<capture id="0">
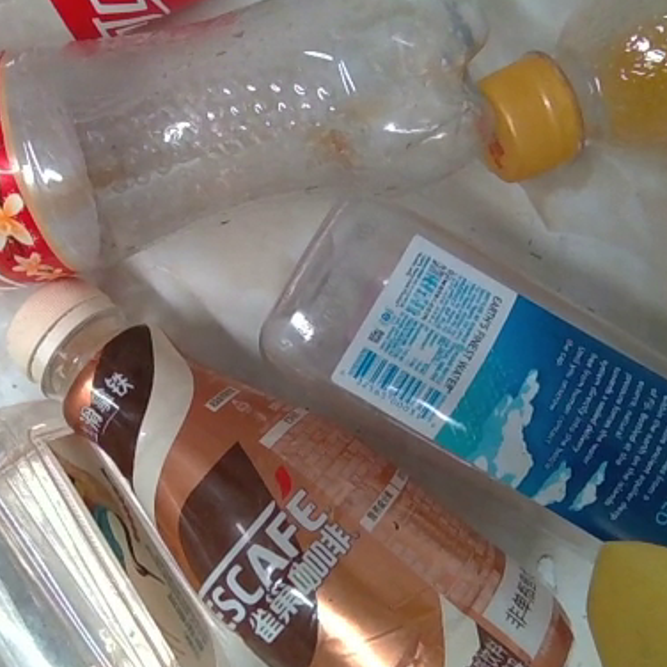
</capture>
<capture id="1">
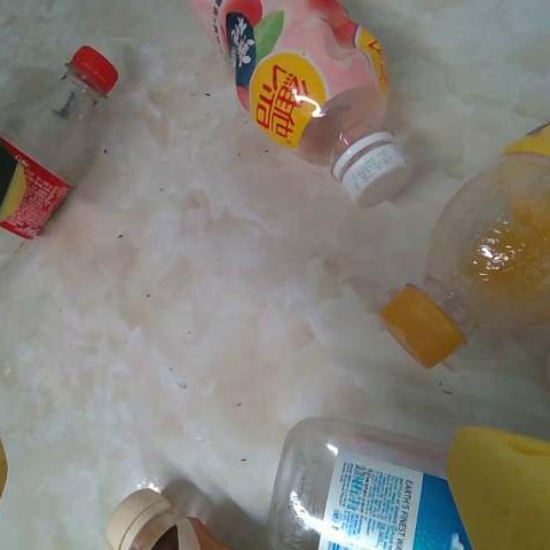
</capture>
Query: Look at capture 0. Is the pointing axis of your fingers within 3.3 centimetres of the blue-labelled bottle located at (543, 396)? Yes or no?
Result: no
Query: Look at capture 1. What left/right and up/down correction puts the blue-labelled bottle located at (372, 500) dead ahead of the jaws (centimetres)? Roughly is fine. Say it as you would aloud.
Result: five centimetres to the right, then six centimetres down
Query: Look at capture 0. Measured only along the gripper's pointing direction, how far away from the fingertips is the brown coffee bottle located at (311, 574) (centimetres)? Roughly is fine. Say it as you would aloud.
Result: five centimetres
